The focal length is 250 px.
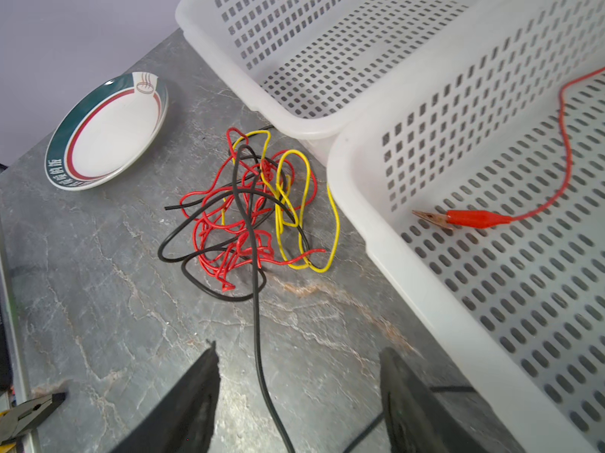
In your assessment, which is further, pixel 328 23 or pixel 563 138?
pixel 328 23

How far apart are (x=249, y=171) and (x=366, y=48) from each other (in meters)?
0.21

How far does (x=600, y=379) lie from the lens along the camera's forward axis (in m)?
0.17

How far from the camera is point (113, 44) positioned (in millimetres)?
451

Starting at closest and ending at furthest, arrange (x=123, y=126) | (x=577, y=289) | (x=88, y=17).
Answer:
(x=577, y=289) < (x=123, y=126) < (x=88, y=17)

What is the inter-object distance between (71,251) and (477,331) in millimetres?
415

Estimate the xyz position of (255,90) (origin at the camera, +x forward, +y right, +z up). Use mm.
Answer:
(186, -35, 95)

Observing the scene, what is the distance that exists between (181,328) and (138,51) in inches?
20.04

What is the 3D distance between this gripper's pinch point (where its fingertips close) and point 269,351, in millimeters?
137

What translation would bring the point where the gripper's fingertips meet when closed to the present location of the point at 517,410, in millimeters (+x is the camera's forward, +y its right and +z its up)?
(-2, 79, -14)

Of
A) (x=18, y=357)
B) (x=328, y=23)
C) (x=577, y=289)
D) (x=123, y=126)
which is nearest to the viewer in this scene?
(x=577, y=289)

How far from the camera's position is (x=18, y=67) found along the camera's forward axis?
1.299 ft

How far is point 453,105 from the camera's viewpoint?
17.9cm

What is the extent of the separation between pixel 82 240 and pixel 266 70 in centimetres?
31.6

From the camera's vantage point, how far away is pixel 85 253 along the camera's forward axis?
308mm

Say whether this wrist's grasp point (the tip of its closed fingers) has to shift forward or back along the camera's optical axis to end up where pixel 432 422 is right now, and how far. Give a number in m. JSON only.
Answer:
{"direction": "back", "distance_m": 0.032}

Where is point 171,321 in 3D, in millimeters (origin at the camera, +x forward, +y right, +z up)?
(250, -128, -87)

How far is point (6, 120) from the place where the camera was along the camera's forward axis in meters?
0.42

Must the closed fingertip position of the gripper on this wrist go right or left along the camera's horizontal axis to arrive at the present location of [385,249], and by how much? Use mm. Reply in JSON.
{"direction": "right", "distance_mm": 42}

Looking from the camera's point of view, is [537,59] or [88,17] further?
[88,17]

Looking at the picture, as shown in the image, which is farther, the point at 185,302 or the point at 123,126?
the point at 123,126

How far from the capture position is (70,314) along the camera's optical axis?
0.28m

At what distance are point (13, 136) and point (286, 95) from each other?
0.52 meters

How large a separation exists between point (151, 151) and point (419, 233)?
1.156 feet

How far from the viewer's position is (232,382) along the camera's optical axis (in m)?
0.22

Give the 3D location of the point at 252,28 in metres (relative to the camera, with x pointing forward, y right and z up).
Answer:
(0.311, -0.063, 0.234)

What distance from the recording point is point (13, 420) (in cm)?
23.4
